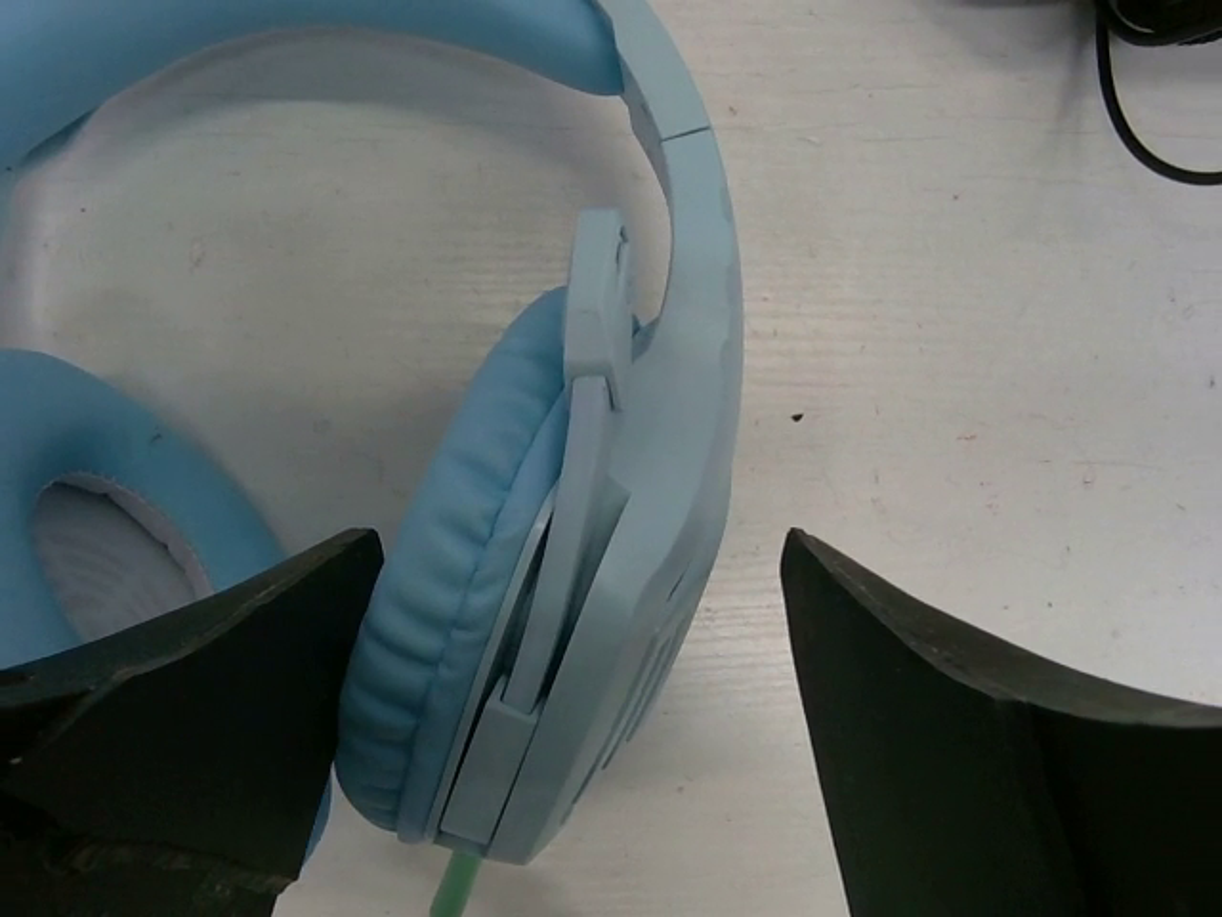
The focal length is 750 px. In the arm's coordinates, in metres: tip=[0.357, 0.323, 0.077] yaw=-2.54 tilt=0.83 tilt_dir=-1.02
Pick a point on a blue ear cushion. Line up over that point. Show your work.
Blue ear cushion: pixel (489, 478)
Spot straight below the gripper: (580, 553)
Offset right in the picture ≈ -0.014 m
Offset up in the picture ≈ 0.017 m
Picture right, in the arm's axes = (cos(yaw), sin(yaw)) = (cos(-2.54), sin(-2.54)) = (-0.824, -0.566)
Picture up, in the arm's axes = (-sin(yaw), cos(yaw)) = (0.566, -0.824)
Move = offset right × picture right + offset up × picture up = -0.014 × (-0.824, -0.566) + 0.017 × (0.566, -0.824) = (0.021, -0.006) m
New position = tip + move = (0.357, 0.323) + (0.021, -0.006) = (0.378, 0.317) m
Distance to move = √(0.021² + (-0.006)²) = 0.022 m
Lined up before the move (within 0.02 m)? 0.022 ≥ 0.02, so no
